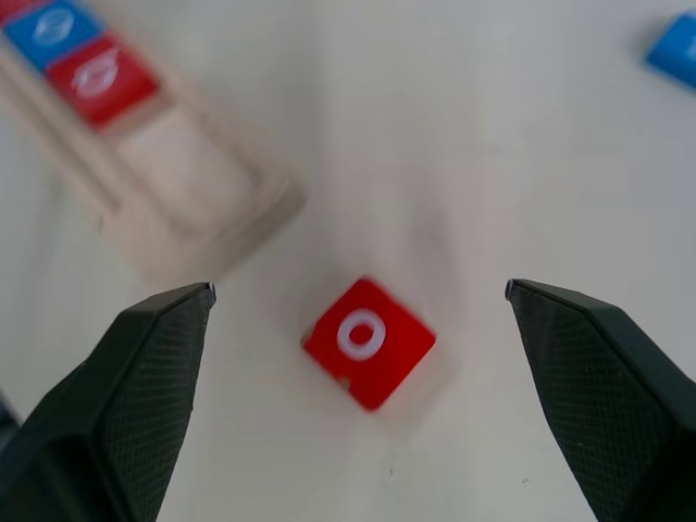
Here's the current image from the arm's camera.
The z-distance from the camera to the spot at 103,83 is 0.170 m.
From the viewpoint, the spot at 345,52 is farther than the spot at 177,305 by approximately 0.116 m.
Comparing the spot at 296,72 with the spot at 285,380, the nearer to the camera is the spot at 285,380.
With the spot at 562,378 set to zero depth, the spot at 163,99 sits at 0.101 m.
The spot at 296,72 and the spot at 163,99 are 0.059 m apart.
